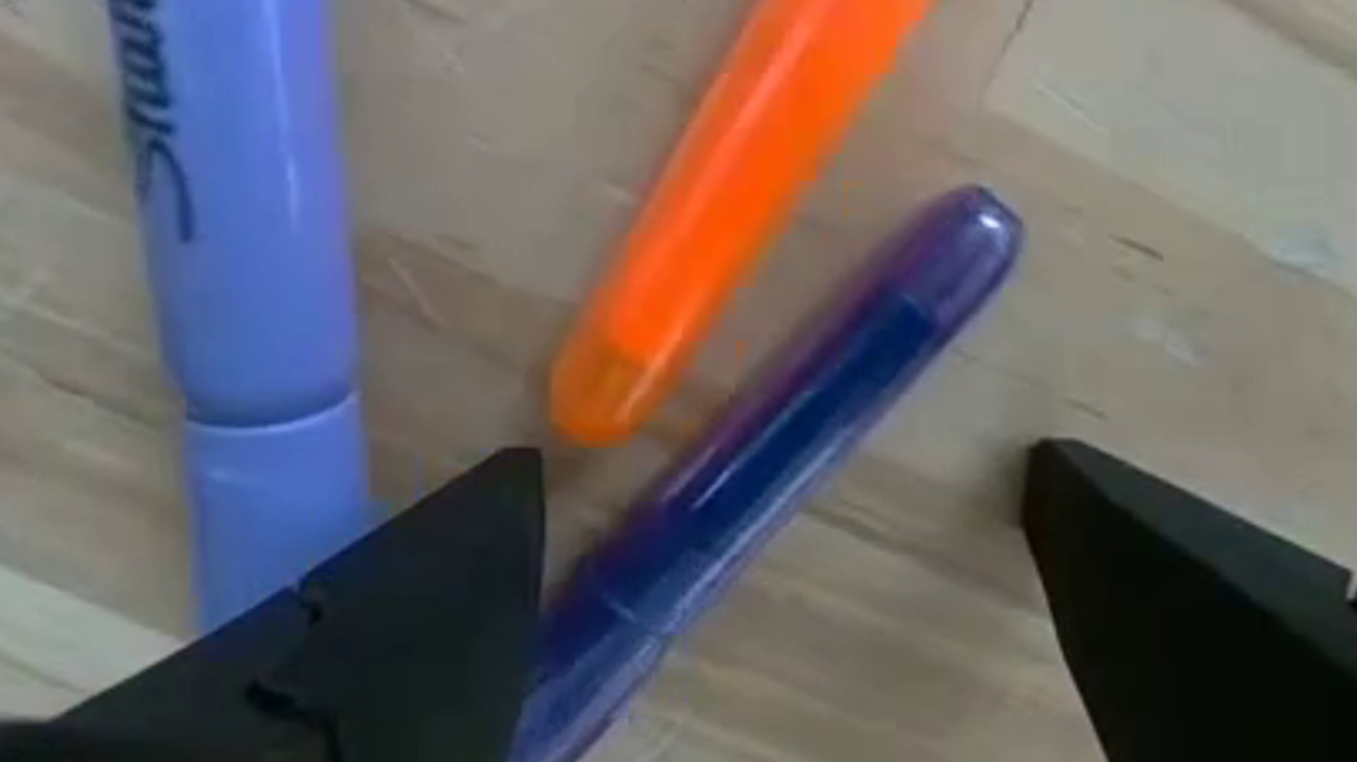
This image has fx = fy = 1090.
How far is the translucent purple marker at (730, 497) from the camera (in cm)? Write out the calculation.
Real size ≈ 1.1 cm
Edges: (687, 460), (770, 533)
Size in the image = √((770 − 687)² + (533 − 460)²) = 111 px
Distance = focal length × real size / size in the image = 1090 × 1.1 / 111 = 10.8 cm
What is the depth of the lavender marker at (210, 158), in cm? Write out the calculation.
Real size ≈ 1.5 cm
Edges: (135, 165), (338, 148)
Size in the image = √((338 − 135)² + (165 − 148)²) = 204 px
Distance = focal length × real size / size in the image = 1090 × 1.5 / 204 = 8.0 cm
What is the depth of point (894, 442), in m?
0.104
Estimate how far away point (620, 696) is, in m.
0.107
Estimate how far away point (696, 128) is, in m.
0.093
